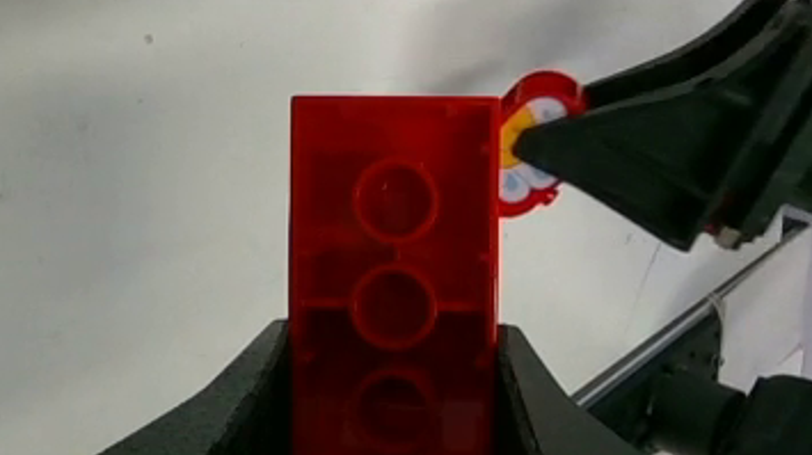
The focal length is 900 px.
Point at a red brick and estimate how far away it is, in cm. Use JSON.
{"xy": [392, 275], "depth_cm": 12.9}
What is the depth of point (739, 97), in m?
0.33
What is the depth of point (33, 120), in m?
0.30
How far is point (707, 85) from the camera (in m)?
0.33
